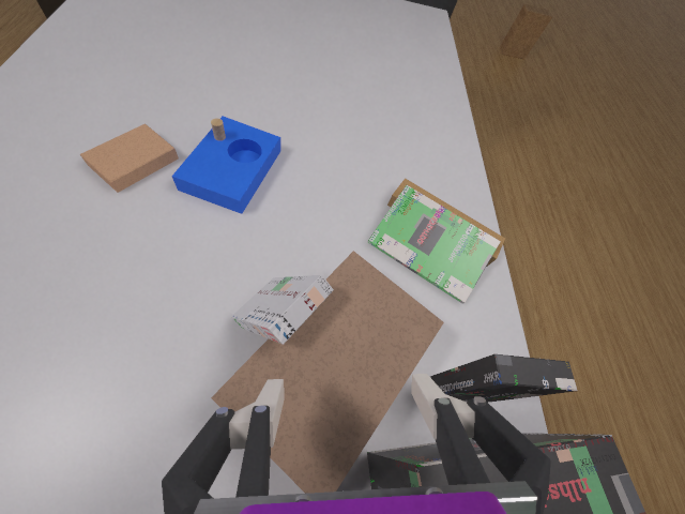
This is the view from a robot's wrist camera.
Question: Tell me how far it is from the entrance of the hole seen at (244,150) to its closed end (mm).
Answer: 15

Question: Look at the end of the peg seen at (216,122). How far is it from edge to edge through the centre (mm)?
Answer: 11

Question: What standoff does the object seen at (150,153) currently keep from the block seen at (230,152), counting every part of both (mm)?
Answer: 20

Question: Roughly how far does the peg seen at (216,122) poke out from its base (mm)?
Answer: 18

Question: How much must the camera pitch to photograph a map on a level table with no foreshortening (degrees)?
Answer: 30

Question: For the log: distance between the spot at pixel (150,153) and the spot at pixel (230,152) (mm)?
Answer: 73

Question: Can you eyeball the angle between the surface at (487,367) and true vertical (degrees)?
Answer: 0

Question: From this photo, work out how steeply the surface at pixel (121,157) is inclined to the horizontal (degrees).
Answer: 0

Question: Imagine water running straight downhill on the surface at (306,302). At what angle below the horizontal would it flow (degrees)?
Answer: 32

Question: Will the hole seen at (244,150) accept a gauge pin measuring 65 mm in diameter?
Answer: No

